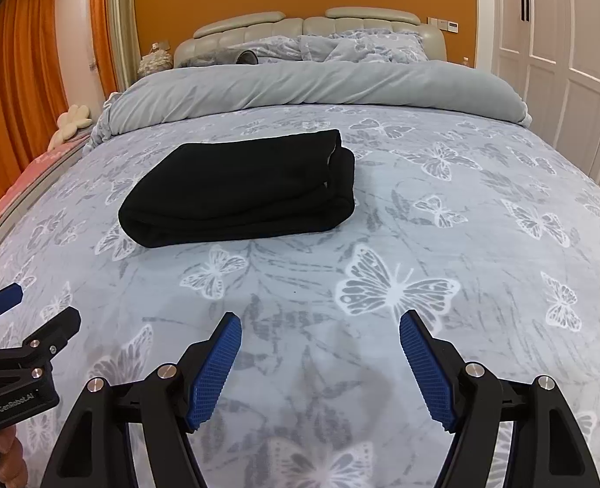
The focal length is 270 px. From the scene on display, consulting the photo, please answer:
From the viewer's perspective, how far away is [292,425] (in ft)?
0.508

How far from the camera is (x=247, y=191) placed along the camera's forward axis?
0.286 m

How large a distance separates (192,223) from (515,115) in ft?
3.280

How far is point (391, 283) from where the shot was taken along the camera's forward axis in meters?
0.239

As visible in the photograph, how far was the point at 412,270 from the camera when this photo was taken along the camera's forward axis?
9.70 inches

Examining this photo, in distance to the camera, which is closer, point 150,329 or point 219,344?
point 219,344

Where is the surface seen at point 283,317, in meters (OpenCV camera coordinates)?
(-0.014, 0.062, 0.223)

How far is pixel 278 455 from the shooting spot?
13.9 cm

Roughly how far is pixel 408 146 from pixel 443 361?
1.606 ft

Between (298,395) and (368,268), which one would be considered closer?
(298,395)

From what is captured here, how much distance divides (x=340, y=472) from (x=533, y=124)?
2.038 metres

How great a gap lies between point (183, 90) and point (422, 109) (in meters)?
0.861

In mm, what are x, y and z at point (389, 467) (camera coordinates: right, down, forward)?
(54, 143, 123)

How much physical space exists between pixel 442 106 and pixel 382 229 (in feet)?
2.243

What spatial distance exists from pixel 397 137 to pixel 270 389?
523 millimetres

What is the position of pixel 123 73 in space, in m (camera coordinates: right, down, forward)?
(-1.400, -1.313, 1.455)

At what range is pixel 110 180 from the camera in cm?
53.2

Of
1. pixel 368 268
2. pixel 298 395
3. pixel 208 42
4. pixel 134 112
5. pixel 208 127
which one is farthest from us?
pixel 208 42

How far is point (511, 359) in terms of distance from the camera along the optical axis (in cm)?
15.8

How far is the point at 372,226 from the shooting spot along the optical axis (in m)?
0.301

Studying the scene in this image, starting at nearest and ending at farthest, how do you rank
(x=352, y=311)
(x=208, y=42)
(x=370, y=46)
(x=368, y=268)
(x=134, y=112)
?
1. (x=352, y=311)
2. (x=368, y=268)
3. (x=134, y=112)
4. (x=370, y=46)
5. (x=208, y=42)

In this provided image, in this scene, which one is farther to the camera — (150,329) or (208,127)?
(208,127)

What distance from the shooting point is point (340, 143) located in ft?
1.105
